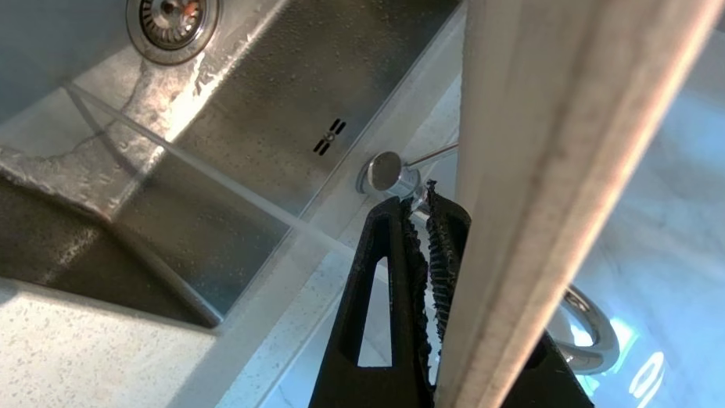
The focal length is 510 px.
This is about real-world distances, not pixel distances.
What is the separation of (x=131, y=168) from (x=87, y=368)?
0.277 m

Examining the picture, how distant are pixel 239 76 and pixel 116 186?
0.196 meters

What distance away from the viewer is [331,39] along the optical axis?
0.639 metres

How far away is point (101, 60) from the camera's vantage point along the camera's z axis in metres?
0.505

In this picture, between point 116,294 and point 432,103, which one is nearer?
point 116,294

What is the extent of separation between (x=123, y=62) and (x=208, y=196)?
0.546 feet

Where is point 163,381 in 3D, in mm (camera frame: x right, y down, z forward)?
(-191, 171, 480)

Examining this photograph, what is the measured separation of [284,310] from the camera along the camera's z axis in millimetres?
612

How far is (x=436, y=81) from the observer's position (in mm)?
630

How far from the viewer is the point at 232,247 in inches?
22.70

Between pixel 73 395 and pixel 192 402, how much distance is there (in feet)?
0.584

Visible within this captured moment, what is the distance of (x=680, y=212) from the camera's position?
58.2 cm

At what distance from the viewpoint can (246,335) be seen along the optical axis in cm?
57.5

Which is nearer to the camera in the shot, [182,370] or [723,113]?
[182,370]

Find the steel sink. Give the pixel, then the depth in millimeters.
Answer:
[310, 66], 631 millimeters

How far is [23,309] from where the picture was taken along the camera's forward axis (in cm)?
30.9

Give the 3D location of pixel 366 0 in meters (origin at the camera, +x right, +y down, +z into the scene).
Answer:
(0.005, -0.256, 0.651)

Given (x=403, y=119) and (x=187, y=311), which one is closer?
(x=187, y=311)
